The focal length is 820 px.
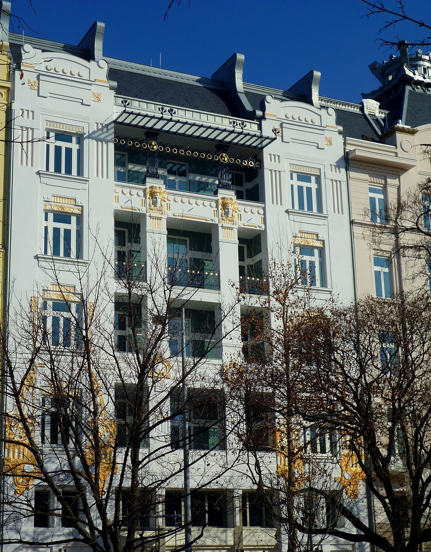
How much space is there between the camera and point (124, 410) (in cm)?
3012

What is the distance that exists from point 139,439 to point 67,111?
2270 cm

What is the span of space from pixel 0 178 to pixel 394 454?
18.9m

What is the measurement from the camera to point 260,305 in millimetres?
36844

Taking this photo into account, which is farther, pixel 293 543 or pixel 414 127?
pixel 414 127

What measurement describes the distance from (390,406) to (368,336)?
3294mm

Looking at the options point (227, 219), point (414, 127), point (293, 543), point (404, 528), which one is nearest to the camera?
point (293, 543)

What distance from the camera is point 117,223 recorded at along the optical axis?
1471 inches

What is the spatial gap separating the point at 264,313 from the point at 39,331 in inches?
555

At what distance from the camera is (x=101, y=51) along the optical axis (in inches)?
1554

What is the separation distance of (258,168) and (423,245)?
22088mm

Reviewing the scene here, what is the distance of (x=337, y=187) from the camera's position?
134ft

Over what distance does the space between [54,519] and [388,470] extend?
12.4 meters

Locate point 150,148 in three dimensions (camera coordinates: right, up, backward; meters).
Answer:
(-2.91, 5.74, -36.84)

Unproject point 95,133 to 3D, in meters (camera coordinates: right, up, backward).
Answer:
(-5.28, 6.31, -36.12)

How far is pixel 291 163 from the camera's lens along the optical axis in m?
40.2

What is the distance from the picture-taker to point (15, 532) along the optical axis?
94.9 feet

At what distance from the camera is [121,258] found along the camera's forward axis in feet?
120

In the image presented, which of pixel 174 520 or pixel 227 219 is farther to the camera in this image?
pixel 227 219

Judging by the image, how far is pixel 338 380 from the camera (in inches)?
1098

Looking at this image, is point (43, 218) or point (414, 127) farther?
point (414, 127)

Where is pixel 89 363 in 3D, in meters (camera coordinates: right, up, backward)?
(-2.54, -1.76, -16.44)

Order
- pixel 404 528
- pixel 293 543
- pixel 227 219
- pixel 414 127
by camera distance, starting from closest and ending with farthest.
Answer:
pixel 293 543 → pixel 404 528 → pixel 227 219 → pixel 414 127
